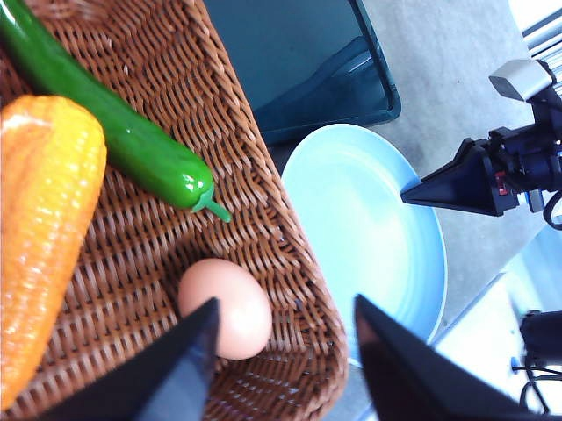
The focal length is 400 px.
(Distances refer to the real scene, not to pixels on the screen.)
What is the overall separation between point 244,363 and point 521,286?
1.415 ft

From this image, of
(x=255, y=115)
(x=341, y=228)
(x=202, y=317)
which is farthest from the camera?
(x=341, y=228)

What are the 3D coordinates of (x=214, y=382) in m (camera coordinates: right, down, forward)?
(-0.046, 0.103, 0.239)

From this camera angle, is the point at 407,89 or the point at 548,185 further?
the point at 407,89

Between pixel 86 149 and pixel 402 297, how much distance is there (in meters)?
0.298

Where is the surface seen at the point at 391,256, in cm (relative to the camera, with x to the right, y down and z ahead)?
(9.5, 4.5, 38.2)

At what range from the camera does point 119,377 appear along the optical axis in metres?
0.079

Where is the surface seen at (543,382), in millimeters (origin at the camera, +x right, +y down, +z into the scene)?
(302, 208, 479)

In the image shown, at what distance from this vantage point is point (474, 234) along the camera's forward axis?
1.616 feet

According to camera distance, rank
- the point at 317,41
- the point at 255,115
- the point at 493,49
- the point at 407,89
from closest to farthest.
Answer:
the point at 255,115
the point at 317,41
the point at 407,89
the point at 493,49

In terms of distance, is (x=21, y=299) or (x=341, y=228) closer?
(x=21, y=299)

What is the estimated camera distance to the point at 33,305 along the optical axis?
156 mm

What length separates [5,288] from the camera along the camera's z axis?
0.492 feet

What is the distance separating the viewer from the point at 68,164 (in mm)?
172

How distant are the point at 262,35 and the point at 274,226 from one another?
198 mm

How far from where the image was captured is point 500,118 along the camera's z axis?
0.643 meters

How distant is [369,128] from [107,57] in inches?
10.08

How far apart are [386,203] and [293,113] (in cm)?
13.2

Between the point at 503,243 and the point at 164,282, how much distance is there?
0.467 metres

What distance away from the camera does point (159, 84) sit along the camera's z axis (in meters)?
0.248

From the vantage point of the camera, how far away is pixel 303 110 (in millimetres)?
353

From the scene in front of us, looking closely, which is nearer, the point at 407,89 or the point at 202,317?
the point at 202,317

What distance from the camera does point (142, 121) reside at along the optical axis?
21.7 cm
